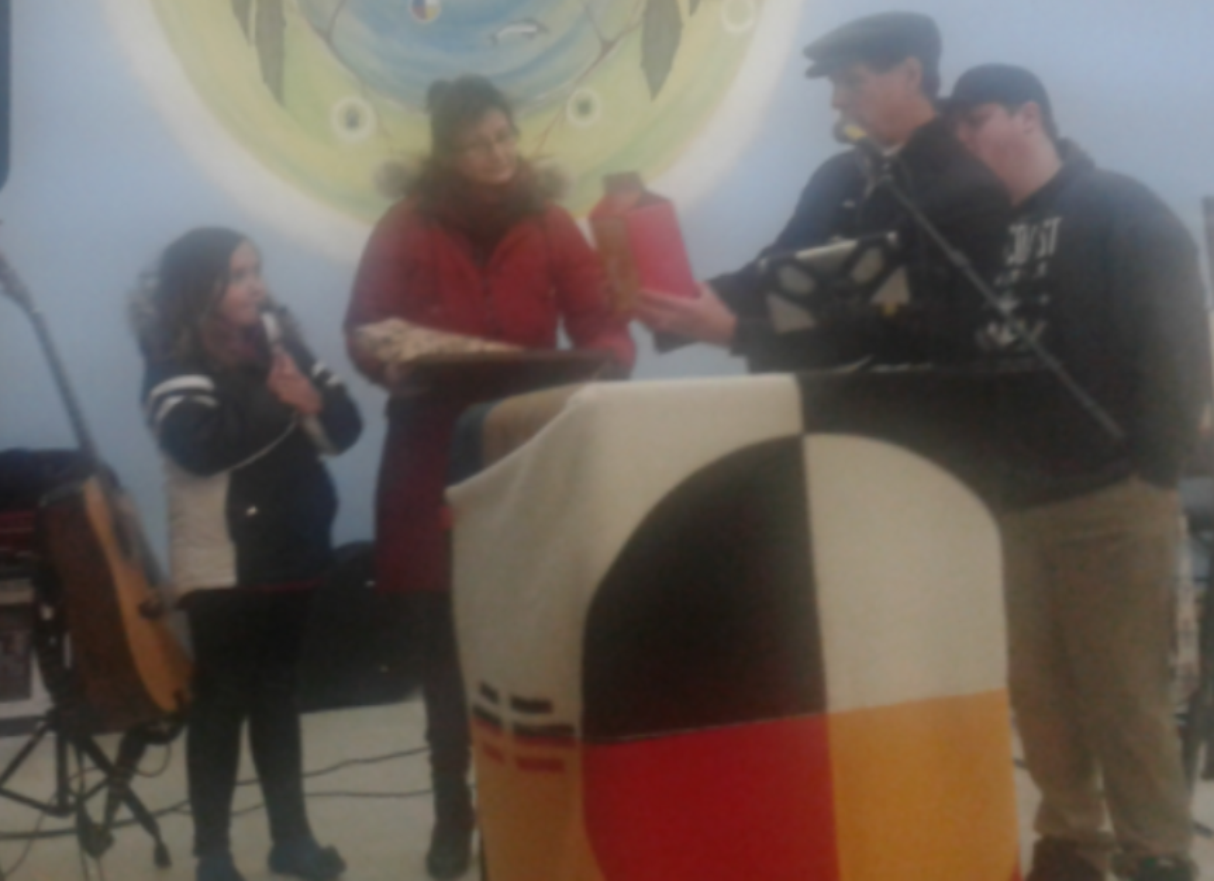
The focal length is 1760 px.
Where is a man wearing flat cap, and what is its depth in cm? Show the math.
Location: (864, 207)
Endpoints: (790, 368), (937, 30)
Size in pixels = √((937 - 790)² + (368 - 30)²) = 369 px
True size ≈ 69.6 cm
Depth = focal length · true size / size in pixels = 1760 · 69.6 / 369 = 332.0 cm
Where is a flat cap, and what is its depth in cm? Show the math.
Location: (876, 42)
Endpoints: (806, 54), (938, 33)
Size in pixels = √((938 - 806)² + (54 - 33)²) = 134 px
True size ≈ 27.9 cm
Depth = focal length · true size / size in pixels = 1760 · 27.9 / 134 = 366.4 cm
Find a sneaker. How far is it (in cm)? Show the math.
Location: (306, 860)
Endpoints: (269, 856), (344, 866)
Size in pixels = √((344 - 269)² + (866 - 856)²) = 76 px
True size ≈ 16.4 cm
Depth = focal length · true size / size in pixels = 1760 · 16.4 / 76 = 379.8 cm
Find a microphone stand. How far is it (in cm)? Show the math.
Location: (995, 300)
Endpoints: (859, 148), (1121, 441)
Size in pixels = √((1121 - 859)² + (441 - 148)²) = 393 px
True size ≈ 73.0 cm
Depth = focal length · true size / size in pixels = 1760 · 73.0 / 393 = 326.9 cm
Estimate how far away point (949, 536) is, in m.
2.69
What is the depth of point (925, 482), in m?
2.68
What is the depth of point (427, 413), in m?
3.73
